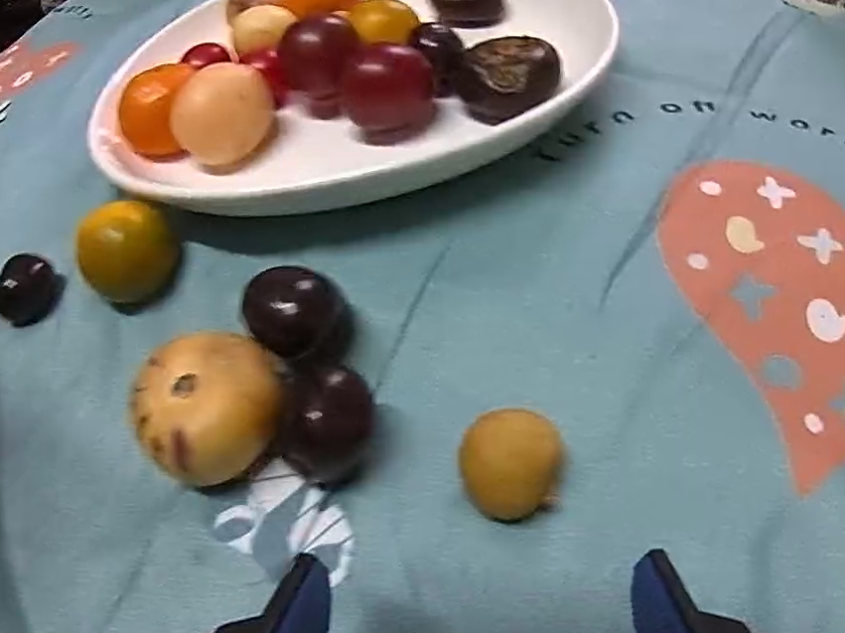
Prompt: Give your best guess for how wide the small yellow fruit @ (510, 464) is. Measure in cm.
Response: 2.7 centimeters

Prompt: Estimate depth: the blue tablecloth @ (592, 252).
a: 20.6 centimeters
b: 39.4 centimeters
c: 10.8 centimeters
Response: a

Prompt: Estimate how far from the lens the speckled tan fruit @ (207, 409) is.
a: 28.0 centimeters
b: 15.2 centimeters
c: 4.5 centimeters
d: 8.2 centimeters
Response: b

